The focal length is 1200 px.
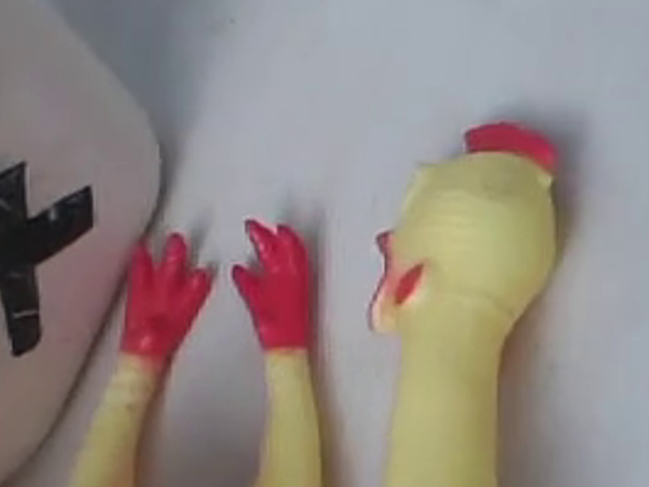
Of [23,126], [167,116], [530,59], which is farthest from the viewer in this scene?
[167,116]

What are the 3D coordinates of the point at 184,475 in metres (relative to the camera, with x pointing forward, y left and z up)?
(0.371, 0.041, -0.070)

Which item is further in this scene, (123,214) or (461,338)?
(123,214)

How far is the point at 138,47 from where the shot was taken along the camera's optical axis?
461 mm

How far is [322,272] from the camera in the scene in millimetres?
383

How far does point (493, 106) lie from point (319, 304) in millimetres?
84

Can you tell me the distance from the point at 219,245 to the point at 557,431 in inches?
5.31

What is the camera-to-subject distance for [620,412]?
0.322 meters

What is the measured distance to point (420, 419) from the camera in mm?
302

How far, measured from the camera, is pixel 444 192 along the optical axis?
13.13 inches

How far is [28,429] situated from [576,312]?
0.170 m

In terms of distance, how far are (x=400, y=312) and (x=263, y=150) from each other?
0.111m

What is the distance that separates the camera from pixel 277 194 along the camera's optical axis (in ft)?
1.326

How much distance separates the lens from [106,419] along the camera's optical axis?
1.219ft

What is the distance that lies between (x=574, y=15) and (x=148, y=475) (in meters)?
0.198

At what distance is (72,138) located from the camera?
1.204 ft

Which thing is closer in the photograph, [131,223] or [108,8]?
[131,223]

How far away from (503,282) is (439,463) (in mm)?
54

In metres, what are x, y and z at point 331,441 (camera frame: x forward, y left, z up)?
(0.355, -0.002, -0.058)

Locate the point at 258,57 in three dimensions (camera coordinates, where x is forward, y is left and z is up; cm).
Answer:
(43.5, 2.3, 6.6)

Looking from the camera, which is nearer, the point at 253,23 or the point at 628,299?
the point at 628,299

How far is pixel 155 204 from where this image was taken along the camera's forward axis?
41.1cm

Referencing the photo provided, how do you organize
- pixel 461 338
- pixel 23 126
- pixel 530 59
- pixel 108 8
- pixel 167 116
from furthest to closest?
pixel 108 8
pixel 167 116
pixel 530 59
pixel 23 126
pixel 461 338
